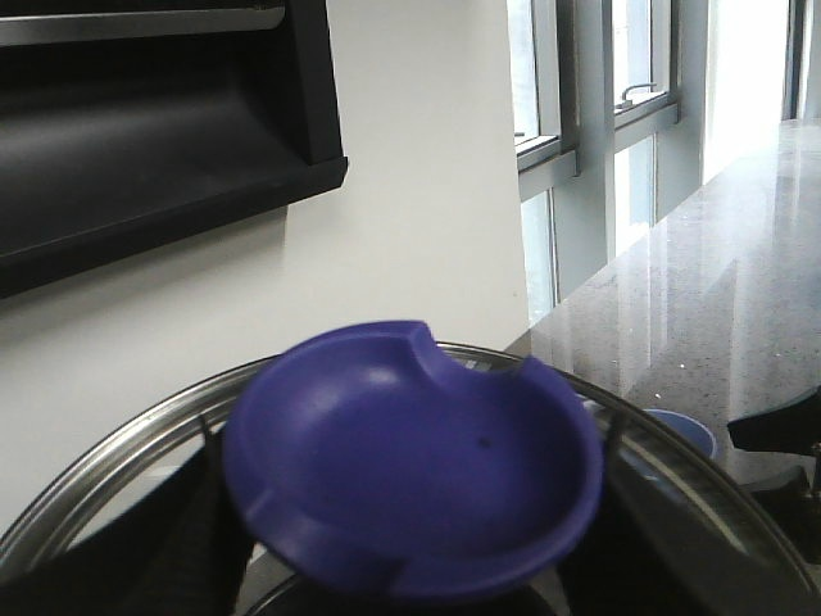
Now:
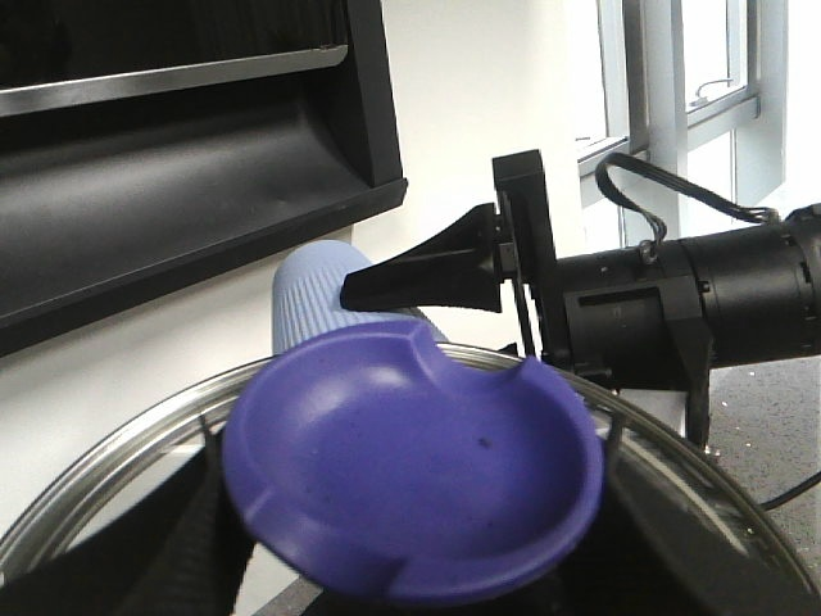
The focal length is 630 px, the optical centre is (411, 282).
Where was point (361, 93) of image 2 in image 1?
[298, 60]
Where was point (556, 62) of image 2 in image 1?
[497, 49]
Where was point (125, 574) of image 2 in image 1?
on the gripper
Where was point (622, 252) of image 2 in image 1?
moved
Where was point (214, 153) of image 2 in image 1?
[131, 118]
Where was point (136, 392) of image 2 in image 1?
[36, 386]
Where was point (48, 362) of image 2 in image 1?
out of view
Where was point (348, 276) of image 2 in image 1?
moved
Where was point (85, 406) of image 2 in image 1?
out of view
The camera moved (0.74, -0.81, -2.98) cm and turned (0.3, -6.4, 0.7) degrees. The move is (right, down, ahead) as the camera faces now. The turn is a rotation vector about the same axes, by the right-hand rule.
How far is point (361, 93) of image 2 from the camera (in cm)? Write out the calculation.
Same point in image 1: (298, 60)
Lens distortion: small
Without the rotation = (298, 60) rotated by (-0.3, 6.4, -0.7) degrees = (367, 68)
Shift in y = 68 − 93 = -25 px
Pixels from centre = 68 − 282 = -214 px
Depth = (focal length × move down − pixels from centre × move ahead) / shift = (630 × (-0.81) − (-214) × (-2.98)) / (-25) = (-510.3 − 637.72) / (-25) = -1148.02 / (-25) = 45.9 cm
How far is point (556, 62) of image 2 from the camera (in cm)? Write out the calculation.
Same point in image 1: (497, 49)
Lens distortion: small
Without the rotation = (497, 49) rotated by (-0.3, 6.4, -0.7) degrees = (567, 46)
Shift in y = 46 − 62 = -16 px
Pixels from centre = 46 − 282 = -236 px
Depth = (focal length × move down − pixels from centre × move ahead) / shift = (630 × (-0.81) − (-236) × (-2.98)) / (-16) = (-510.3 − 703.28) / (-16) = -1213.58 / (-16) = 75.8 cm
